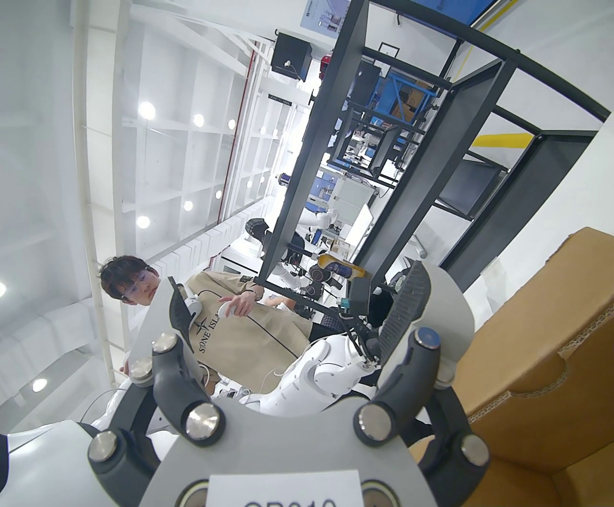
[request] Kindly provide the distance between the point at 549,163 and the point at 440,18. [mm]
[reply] I'd say 609 mm.
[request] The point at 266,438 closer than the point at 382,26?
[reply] Yes
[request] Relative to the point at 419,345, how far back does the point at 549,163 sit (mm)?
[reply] That's about 586 mm.
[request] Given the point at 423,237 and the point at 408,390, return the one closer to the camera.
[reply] the point at 408,390
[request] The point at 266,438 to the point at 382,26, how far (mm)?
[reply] About 3613 mm apart.
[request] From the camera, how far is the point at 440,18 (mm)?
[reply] 365 mm or so.
